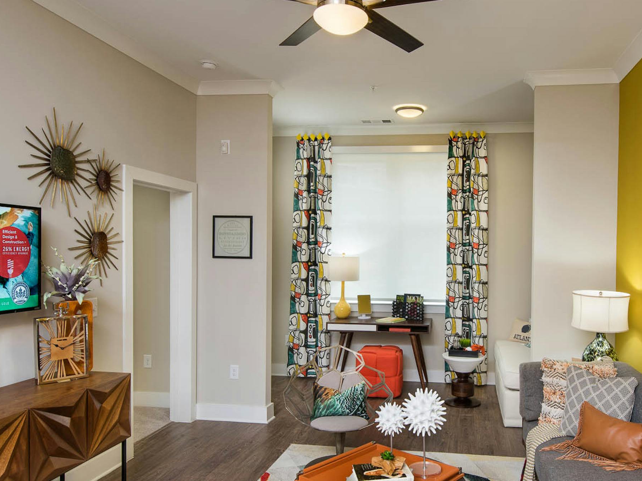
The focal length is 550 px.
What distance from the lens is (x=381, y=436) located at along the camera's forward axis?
393cm

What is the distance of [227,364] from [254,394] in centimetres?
32

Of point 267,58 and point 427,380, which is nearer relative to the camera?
point 267,58

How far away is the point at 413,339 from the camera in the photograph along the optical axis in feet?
17.1

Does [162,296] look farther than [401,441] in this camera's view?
Yes

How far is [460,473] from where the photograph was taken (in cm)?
237

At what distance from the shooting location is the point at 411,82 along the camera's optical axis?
4.20 metres

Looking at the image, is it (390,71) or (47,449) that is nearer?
(47,449)

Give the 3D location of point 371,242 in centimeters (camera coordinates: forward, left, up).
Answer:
(588, -57, -3)

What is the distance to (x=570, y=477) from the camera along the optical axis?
2165 mm

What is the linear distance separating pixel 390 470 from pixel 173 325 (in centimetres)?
274

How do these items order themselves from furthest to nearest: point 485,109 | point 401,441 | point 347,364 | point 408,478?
point 347,364, point 485,109, point 401,441, point 408,478

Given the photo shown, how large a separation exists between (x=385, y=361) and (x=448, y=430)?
118 cm

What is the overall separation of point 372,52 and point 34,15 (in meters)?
1.86

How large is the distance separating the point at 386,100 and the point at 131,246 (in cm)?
238

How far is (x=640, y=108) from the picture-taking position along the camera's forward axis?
10.5 ft

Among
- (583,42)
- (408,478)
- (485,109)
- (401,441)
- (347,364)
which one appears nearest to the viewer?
(408,478)

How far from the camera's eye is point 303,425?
4350 mm

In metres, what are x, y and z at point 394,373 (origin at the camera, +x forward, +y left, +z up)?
(5.17, -0.72, -1.27)

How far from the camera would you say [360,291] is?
5918mm

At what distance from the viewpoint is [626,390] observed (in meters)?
2.54

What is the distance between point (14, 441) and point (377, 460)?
143cm

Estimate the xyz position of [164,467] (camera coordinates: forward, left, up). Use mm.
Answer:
(3595, 932, -1408)
